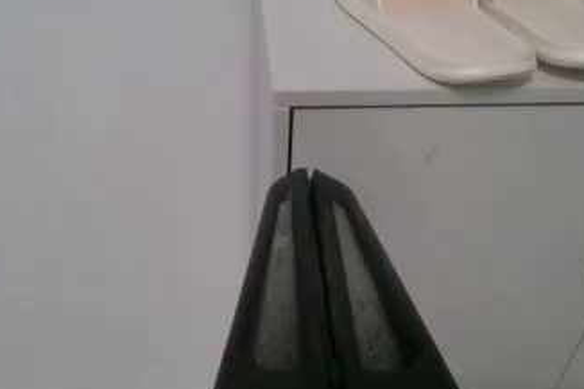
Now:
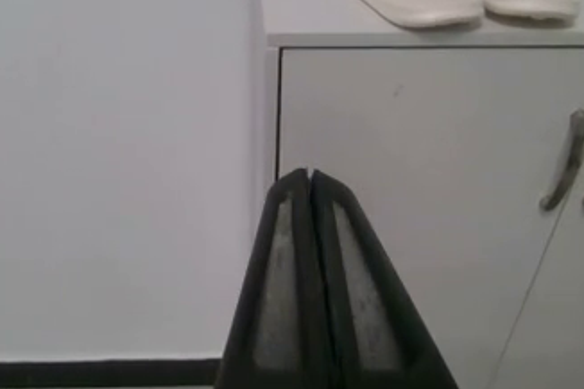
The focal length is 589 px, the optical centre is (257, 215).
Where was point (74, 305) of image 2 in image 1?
[62, 350]
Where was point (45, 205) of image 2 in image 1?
[28, 247]
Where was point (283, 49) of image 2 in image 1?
[295, 108]
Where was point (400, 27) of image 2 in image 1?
[435, 82]
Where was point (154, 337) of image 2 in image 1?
[149, 382]
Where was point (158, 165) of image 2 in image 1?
[151, 205]
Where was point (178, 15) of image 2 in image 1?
[171, 44]
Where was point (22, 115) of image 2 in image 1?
[0, 153]
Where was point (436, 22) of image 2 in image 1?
[479, 79]
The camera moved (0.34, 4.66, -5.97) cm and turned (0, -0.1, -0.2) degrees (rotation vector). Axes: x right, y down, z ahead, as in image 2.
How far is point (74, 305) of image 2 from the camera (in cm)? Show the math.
Same point in image 1: (62, 350)
Lens distortion: small
Corrected for the turn = (62, 350) rotated by (0, 0.1, 0.2) degrees = (63, 349)
Parallax in y = 349 - 305 = 44 px
Pixels from centre = 349 - 215 = 134 px
Depth = (focal length · move down - pixels from centre · move ahead) / parallax = (589 · 4.66 - 134 · (-5.97)) / 44 = (2744.74 - (-799.98)) / 44 = 3544.72 / 44 = 80.6 cm
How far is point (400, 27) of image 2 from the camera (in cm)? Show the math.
Same point in image 1: (435, 82)
Lens distortion: small
Corrected for the turn = (435, 82) rotated by (0, 0.1, 0.2) degrees = (437, 83)
Parallax in y = 83 - 27 = 56 px
Pixels from centre = 83 - 215 = -132 px
Depth = (focal length · move down - pixels from centre · move ahead) / parallax = (589 · 4.66 - (-132) · (-5.97)) / 56 = (2744.74 - 788.04) / 56 = 1956.7 / 56 = 34.9 cm
